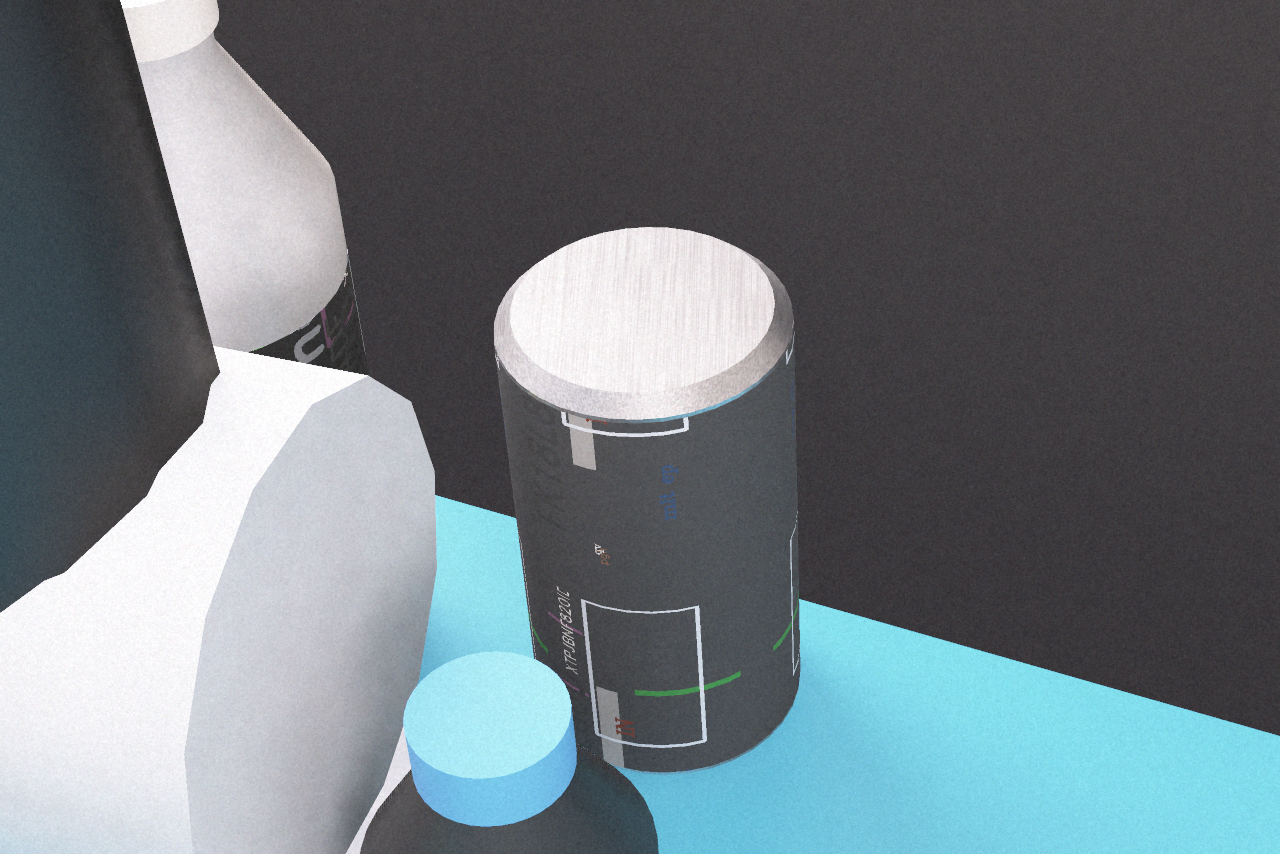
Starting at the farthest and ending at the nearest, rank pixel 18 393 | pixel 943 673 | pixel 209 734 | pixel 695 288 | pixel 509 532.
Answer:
1. pixel 509 532
2. pixel 943 673
3. pixel 695 288
4. pixel 209 734
5. pixel 18 393

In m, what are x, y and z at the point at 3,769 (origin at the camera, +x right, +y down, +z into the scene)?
(-0.113, 0.061, 0.416)

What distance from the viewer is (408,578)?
1.582 ft

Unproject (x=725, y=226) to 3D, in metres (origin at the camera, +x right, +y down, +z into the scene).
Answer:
(0.037, -0.086, 1.014)

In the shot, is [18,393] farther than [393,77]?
No

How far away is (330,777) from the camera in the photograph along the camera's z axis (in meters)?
0.462

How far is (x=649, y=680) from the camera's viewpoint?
54.5cm

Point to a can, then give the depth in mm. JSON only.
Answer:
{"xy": [657, 491], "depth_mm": 506}

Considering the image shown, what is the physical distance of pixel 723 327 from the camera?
0.507 metres

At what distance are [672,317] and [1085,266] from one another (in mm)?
469

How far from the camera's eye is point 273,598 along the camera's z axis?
422 mm

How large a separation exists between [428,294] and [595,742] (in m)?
0.580

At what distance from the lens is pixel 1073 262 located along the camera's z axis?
94.6 cm

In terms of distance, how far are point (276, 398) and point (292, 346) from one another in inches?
3.99

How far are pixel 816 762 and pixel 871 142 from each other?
430mm

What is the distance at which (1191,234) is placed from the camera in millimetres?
913

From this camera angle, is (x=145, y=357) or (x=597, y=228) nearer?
(x=145, y=357)

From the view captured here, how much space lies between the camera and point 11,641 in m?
0.408
